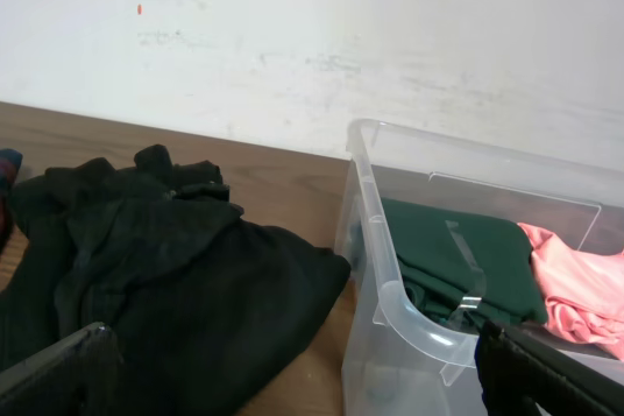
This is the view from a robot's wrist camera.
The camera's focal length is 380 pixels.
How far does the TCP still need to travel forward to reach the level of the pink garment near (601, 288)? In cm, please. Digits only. 20.4
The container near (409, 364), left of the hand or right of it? right
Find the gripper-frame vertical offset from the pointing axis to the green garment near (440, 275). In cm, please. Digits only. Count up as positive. -10.7
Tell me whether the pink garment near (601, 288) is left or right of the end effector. right
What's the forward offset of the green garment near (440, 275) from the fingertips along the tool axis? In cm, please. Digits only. 17.4
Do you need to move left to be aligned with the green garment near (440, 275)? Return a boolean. false
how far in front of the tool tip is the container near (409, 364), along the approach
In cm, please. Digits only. 5.9
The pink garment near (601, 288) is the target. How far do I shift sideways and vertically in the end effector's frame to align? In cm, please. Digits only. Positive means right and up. (28.6, -14.5)
